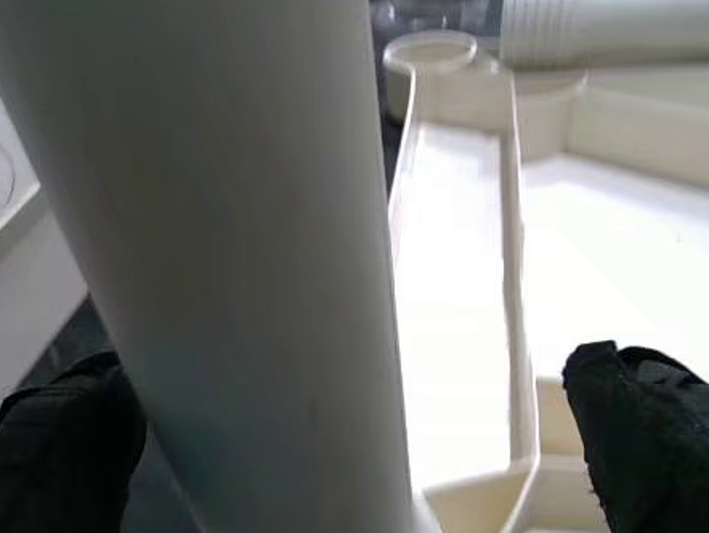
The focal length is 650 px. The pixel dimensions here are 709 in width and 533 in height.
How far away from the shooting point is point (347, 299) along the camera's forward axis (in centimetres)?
7.1

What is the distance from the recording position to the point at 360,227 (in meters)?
0.072

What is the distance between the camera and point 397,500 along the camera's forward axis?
0.309 ft

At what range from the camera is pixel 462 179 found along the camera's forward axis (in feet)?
0.949

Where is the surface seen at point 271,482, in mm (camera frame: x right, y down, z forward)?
(-10, 26, 78)

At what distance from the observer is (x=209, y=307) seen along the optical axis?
0.211 ft

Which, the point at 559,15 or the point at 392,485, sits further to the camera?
the point at 559,15

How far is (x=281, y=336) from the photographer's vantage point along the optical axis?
6.8 centimetres

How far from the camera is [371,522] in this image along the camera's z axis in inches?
3.55

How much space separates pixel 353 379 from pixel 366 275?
13 millimetres

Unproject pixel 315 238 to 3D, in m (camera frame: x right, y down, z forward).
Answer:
(-0.004, -0.003, 0.068)

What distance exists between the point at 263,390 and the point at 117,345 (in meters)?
0.017

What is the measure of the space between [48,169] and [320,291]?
0.030m

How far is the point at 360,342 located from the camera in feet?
0.247

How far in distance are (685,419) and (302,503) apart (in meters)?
0.047

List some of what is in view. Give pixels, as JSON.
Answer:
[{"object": "upright white leg", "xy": [218, 244]}]

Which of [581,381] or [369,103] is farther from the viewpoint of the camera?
[581,381]

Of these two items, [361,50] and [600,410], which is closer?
[361,50]
